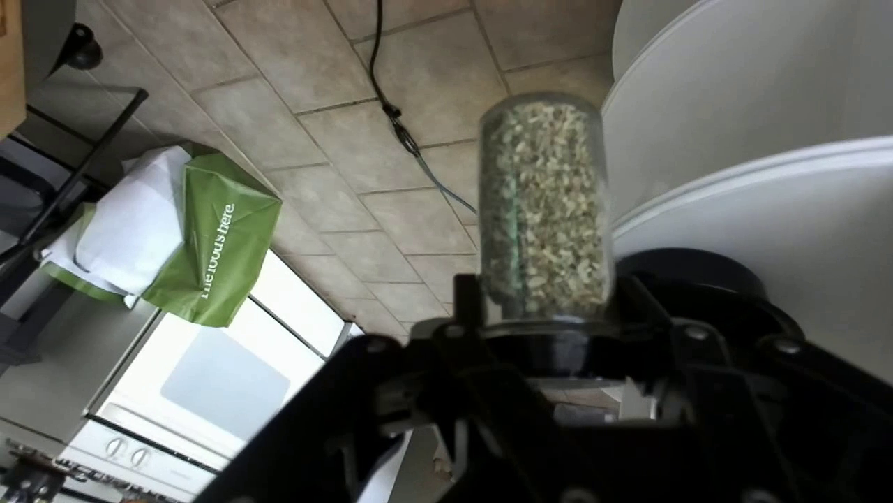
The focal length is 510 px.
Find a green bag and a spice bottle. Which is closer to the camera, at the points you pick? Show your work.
Green bag: at (216, 244), depth ≈ 159.5 cm
Spice bottle: at (547, 209), depth ≈ 14.0 cm
Compare the depths: 14.0 < 159.5
Closer: spice bottle
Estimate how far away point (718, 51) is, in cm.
55.6
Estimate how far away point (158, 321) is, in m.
1.69
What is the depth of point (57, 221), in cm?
170.4
